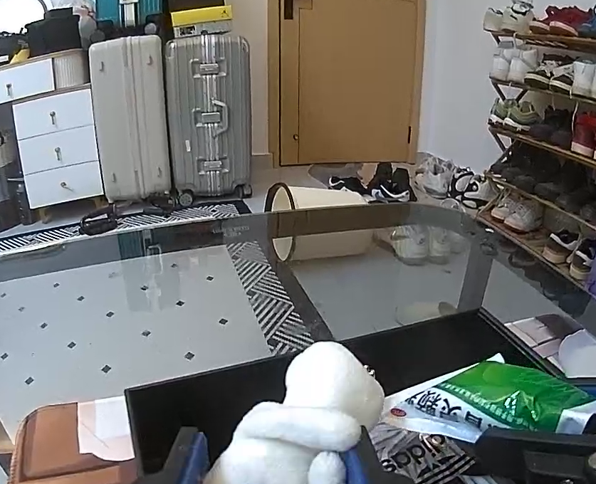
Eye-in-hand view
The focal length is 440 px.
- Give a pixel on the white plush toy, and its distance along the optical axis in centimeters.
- (312, 443), 10.6 centimeters
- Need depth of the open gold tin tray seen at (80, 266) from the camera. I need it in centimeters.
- I'd need a view that shows the open gold tin tray, and this one doesn't.
